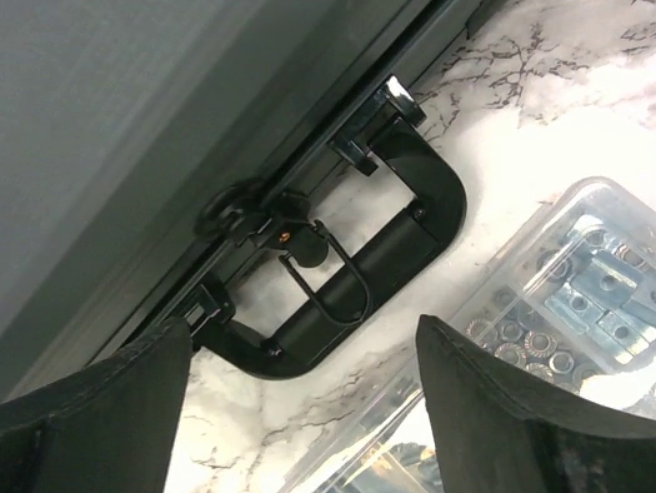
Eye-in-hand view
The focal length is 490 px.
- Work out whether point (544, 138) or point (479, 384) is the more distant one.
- Point (544, 138)
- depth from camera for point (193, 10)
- 156 millimeters
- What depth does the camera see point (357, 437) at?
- 243 millimeters
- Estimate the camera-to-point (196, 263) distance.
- 212 millimeters
